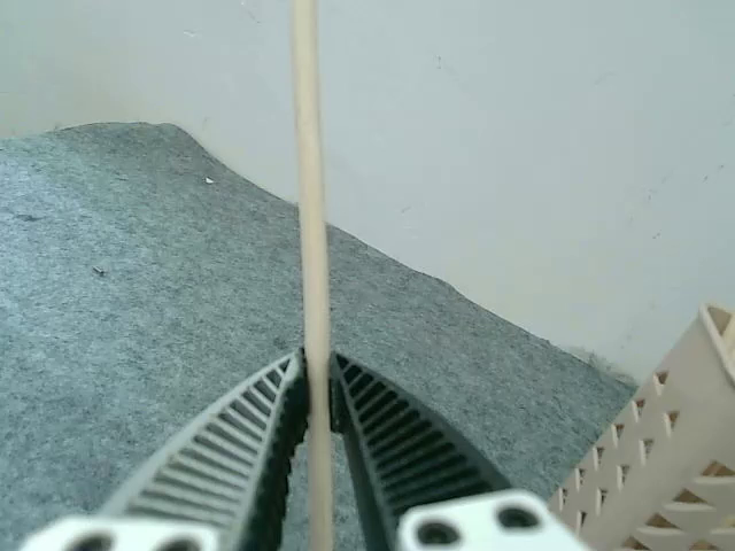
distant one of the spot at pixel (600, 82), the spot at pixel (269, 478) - the spot at pixel (600, 82)
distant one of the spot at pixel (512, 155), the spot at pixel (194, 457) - the spot at pixel (512, 155)
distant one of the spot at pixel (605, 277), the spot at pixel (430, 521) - the spot at pixel (605, 277)
